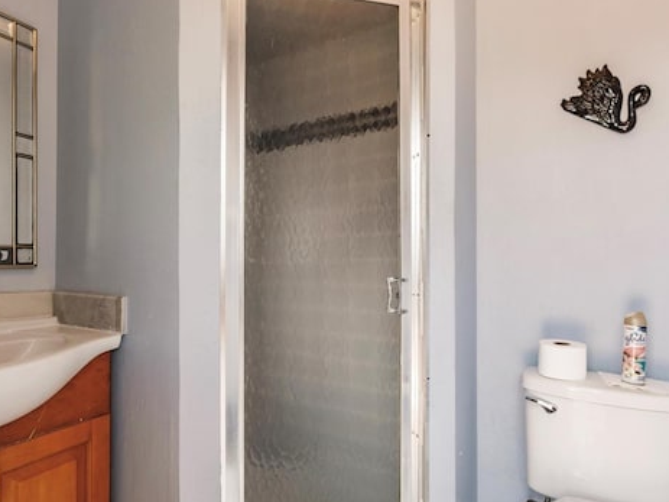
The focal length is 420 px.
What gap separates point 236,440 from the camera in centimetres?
107

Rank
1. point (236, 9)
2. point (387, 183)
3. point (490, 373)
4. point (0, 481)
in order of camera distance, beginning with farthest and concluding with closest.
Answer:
1. point (490, 373)
2. point (387, 183)
3. point (236, 9)
4. point (0, 481)

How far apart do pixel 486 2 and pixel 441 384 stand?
54.6 inches

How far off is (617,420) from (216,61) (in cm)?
150

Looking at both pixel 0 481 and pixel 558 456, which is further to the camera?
pixel 558 456

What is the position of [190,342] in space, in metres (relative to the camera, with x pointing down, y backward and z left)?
(0.23, -1.02, 0.37)

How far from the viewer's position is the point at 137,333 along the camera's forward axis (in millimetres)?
1089

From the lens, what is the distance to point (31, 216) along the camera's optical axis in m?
1.25

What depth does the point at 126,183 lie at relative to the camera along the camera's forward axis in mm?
1121

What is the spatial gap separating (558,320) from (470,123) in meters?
0.75

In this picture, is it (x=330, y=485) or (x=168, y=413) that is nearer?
(x=168, y=413)

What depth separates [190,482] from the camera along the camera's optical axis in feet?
3.31

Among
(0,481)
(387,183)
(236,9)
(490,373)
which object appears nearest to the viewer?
(0,481)

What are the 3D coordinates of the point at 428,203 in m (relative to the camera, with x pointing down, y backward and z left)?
(-0.14, -1.33, -0.28)

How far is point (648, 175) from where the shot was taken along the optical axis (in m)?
1.46

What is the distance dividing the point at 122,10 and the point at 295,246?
841 millimetres

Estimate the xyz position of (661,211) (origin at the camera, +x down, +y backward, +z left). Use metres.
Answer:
(-0.12, -1.45, -1.00)

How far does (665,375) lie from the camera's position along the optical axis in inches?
56.2

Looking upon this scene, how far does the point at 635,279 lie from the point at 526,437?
0.61 metres

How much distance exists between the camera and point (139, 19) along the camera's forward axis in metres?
1.13

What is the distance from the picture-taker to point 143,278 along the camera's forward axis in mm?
1081

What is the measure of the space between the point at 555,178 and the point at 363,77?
0.77m
